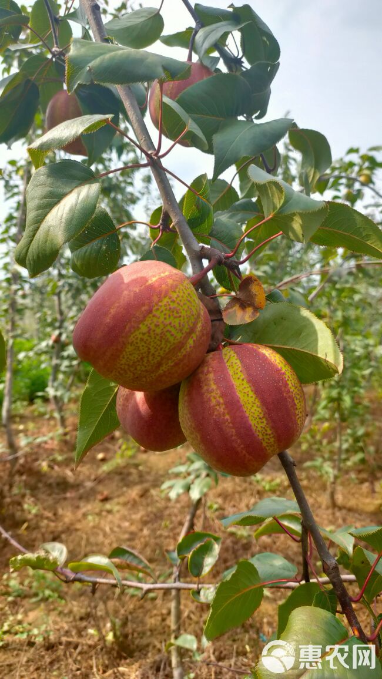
Comparing how far the green leaf at [117, 64] and the sunlit leaf at [96, 414] are from the camera, the nearer is the green leaf.
